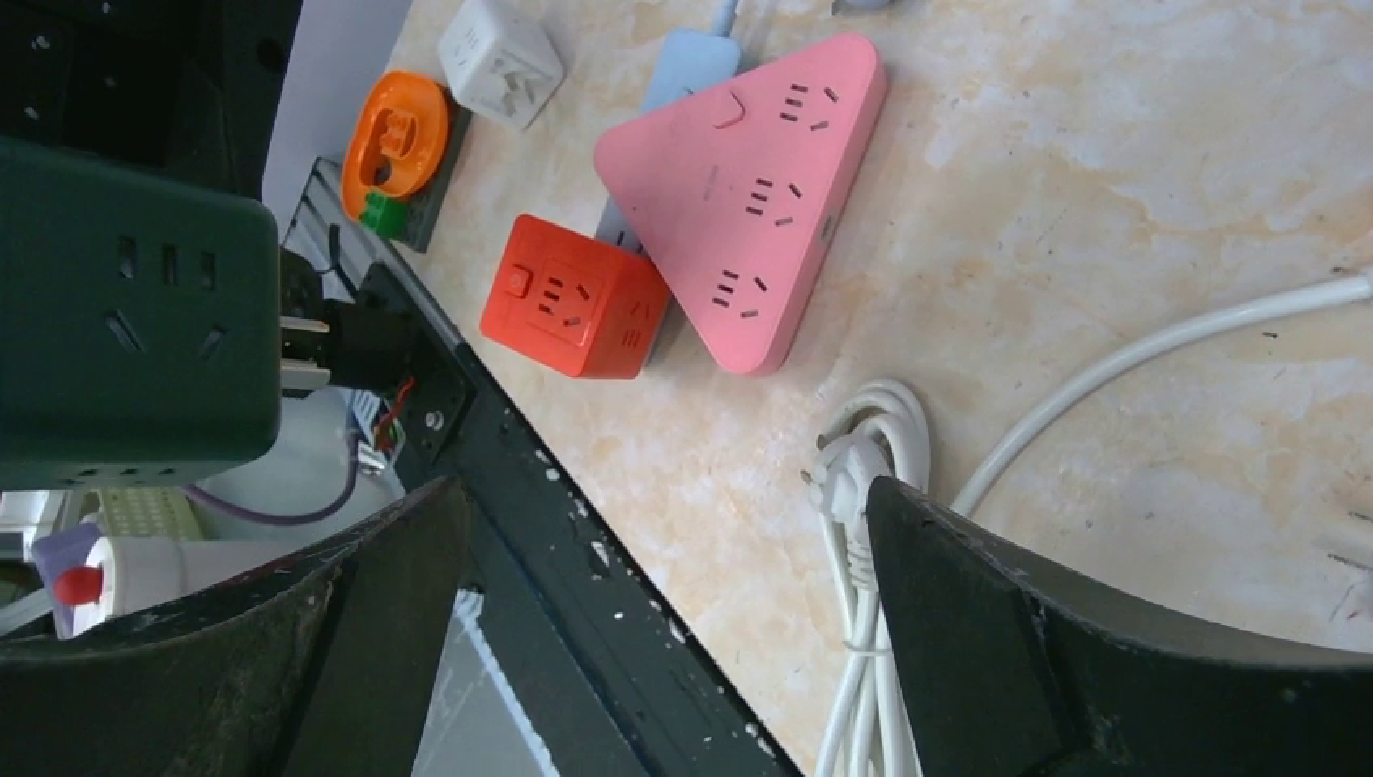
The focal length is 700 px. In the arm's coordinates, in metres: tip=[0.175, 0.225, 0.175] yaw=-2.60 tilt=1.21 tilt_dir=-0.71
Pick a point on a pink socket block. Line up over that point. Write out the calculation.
Pink socket block: at (727, 170)
Going straight down, the gripper lands at: (937, 518)
Offset right in the image ≈ -0.063 m
Offset up in the image ≈ 0.151 m
Image right, in the arm's axes = (cos(yaw), sin(yaw)) = (cos(-2.60), sin(-2.60)) = (-0.857, -0.516)
Image up, in the arm's axes = (-sin(yaw), cos(yaw)) = (0.516, -0.857)
Move = offset right × image right + offset up × image up = -0.063 × (-0.857, -0.516) + 0.151 × (0.516, -0.857) = (0.132, -0.097) m
Goal = tip + move = (0.175, 0.225) + (0.132, -0.097) = (0.307, 0.128) m
Length of the move = √(0.132² + (-0.097)²) = 0.164 m
Already lined up (within 0.02 m)? 0.164 ≥ 0.02, so no
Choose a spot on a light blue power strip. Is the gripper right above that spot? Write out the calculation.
Light blue power strip: at (698, 60)
Going straight down, the gripper lands at: (937, 518)
Offset right in the image ≈ -0.085 m
Offset up in the image ≈ 0.223 m
Image right, in the arm's axes = (cos(yaw), sin(yaw)) = (cos(-2.60), sin(-2.60)) = (-0.857, -0.516)
Image up, in the arm's axes = (-sin(yaw), cos(yaw)) = (0.516, -0.857)
Move = offset right × image right + offset up × image up = -0.085 × (-0.857, -0.516) + 0.223 × (0.516, -0.857) = (0.188, -0.147) m
Goal = tip + move = (0.175, 0.225) + (0.188, -0.147) = (0.363, 0.078) m
Length of the move = √(0.188² + (-0.147)²) = 0.239 m
Lined up (within 0.02 m)? 0.239 ≥ 0.02, so no
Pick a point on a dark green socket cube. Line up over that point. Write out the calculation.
Dark green socket cube: at (140, 300)
Going straight down, the gripper lands at: (937, 518)
Offset right in the image ≈ -0.053 m
Offset up in the image ≈ 0.031 m
Image right, in the arm's axes = (cos(yaw), sin(yaw)) = (cos(-2.60), sin(-2.60)) = (-0.857, -0.516)
Image up, in the arm's axes = (-sin(yaw), cos(yaw)) = (0.516, -0.857)
Move = offset right × image right + offset up × image up = -0.053 × (-0.857, -0.516) + 0.031 × (0.516, -0.857) = (0.061, 0.001) m
Goal = tip + move = (0.175, 0.225) + (0.061, 0.001) = (0.236, 0.226) m
Length of the move = √(0.061² + 0.001²) = 0.061 m
Already lined up (within 0.02 m)? 0.061 ≥ 0.02, so no
